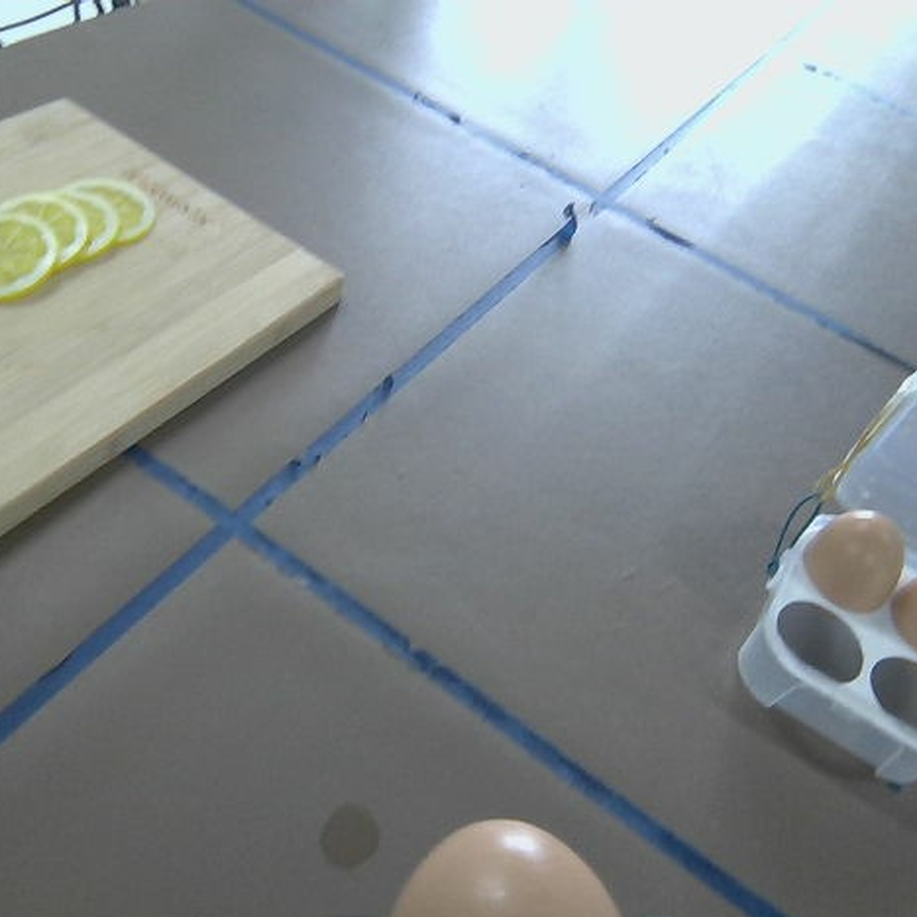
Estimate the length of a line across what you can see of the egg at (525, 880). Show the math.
Real size ~ 3.4 cm
Opposite edges: (407, 880), (599, 880)
Apparent size = 599 - 407 = 192 px
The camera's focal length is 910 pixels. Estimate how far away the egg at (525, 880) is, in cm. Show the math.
Distance = focal length * real size / apparent size = 910 * 3.4 / 192 = 16.1 cm
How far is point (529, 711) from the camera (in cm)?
39.7
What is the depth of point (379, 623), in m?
0.411
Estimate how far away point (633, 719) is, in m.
0.404
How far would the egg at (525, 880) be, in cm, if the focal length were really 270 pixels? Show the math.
Distance = focal length * real size / apparent size = 270 * 3.4 / 192 = 4.8 cm
